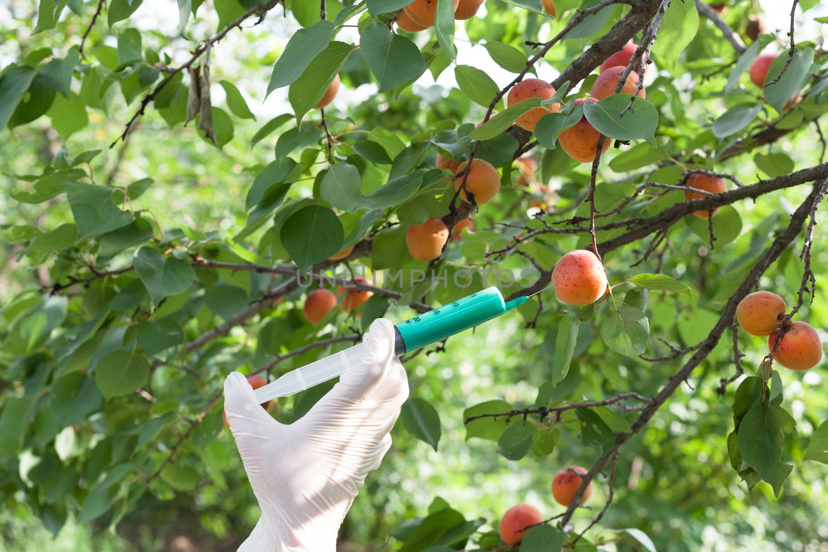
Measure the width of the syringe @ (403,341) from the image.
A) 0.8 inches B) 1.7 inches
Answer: A
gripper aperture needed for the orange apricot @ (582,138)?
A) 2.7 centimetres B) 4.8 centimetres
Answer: B
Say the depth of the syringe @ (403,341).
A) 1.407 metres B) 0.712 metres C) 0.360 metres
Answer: B
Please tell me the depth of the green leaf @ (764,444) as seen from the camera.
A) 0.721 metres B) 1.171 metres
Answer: A
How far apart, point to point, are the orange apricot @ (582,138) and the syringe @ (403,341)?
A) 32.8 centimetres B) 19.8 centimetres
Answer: B
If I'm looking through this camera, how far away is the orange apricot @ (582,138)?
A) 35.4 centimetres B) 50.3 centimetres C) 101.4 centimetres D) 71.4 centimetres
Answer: D
